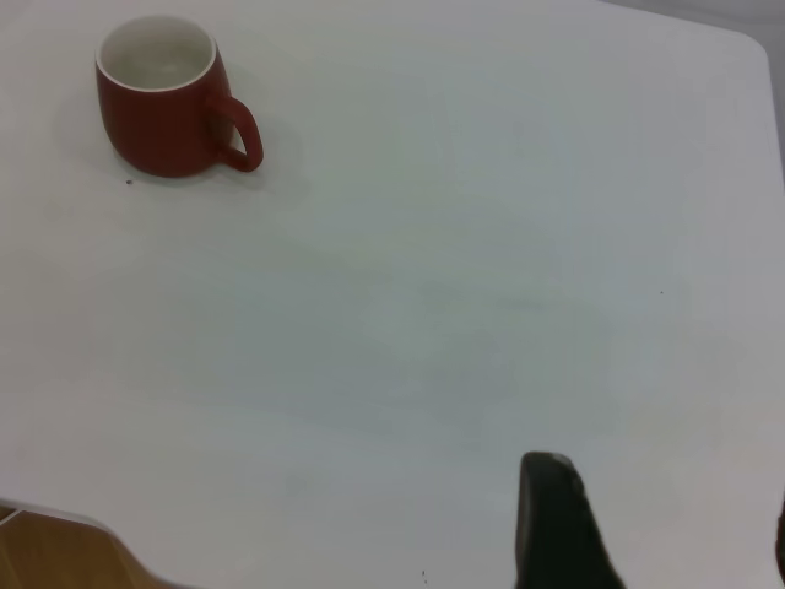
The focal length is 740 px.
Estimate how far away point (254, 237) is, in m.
0.563
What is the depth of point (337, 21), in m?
0.691
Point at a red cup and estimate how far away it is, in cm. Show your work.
Position in the image: (161, 103)
Endpoints: (101, 110), (229, 88)
Apparent span = √((229 − 101)² + (110 − 88)²) = 130 px
True span ≈ 9.2 cm
Distance from the camera = focal length × true span / apparent span = 740 × 9.2 / 130 = 52.4 cm
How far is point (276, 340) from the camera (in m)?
0.520
